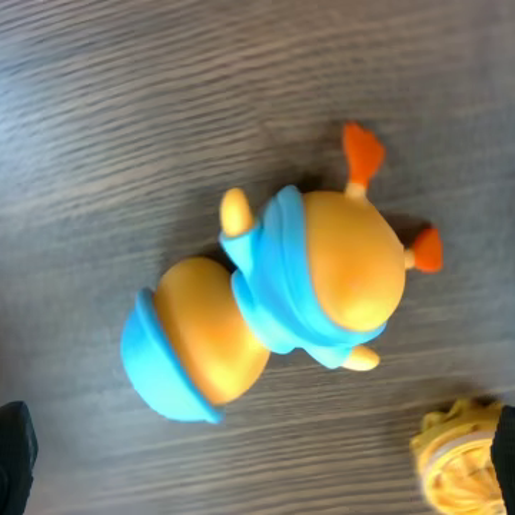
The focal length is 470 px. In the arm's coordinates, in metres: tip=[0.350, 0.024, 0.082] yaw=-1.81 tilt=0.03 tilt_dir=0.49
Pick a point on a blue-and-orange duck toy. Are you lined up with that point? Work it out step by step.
Blue-and-orange duck toy: at (308, 298)
Spot straight below the gripper: (271, 305)
Error right in the image ~ 0.011 m
Error up in the image ~ 0.006 m
Image right, in the arm's axes = (cos(yaw), sin(yaw)) = (cos(-1.81), sin(-1.81)) = (-0.237, -0.972)
Image up, in the arm's axes = (-sin(yaw), cos(yaw)) = (0.972, -0.237)
Move = error right * image right + error up * image up = 0.011 * (-0.237, -0.972) + 0.006 * (0.972, -0.237) = (0.003, -0.012) m
New position = tip + move = (0.350, 0.024) + (0.003, -0.012) = (0.353, 0.012) m
Distance to move = sqrt(0.003**2 + (-0.012)**2) = 0.012 m
Lined up (within 0.02 m)? 0.012 < 0.02, so yes
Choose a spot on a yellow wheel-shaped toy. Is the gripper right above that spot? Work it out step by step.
Yellow wheel-shaped toy: at (451, 445)
Spot straight below the gripper: (271, 305)
Error right in the image ~ 0.074 m
Error up in the image ~ -0.076 m
Image right, in the arm's axes = (cos(yaw), sin(yaw)) = (cos(-1.81), sin(-1.81)) = (-0.237, -0.972)
Image up, in the arm's axes = (-sin(yaw), cos(yaw)) = (0.972, -0.237)
Move = error right * image right + error up * image up = 0.074 * (-0.237, -0.972) + (-0.076) * (0.972, -0.237) = (-0.091, -0.054) m
New position = tip + move = (0.350, 0.024) + (-0.091, -0.054) = (0.259, -0.030) m
Distance to move = sqrt((-0.091)**2 + (-0.054)**2) = 0.106 m
Lined up (within 0.02 m)? 0.106 >= 0.02, so no
